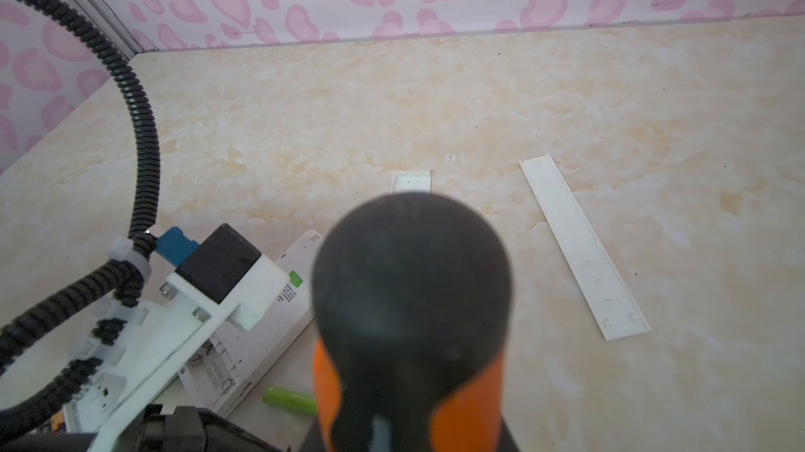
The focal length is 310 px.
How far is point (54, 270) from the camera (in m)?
0.33
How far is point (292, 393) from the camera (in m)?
0.22
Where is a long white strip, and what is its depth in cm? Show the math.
Position in the image: (611, 303)
Edges: (564, 257), (598, 238)
Apparent span = sqrt((598 - 564)^2 + (257 - 238)^2) = 39 px
True span ≈ 3.0 cm
Distance from the camera = focal length * true span / apparent span = 310 * 3.0 / 39 = 23.8 cm
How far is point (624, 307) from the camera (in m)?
0.21
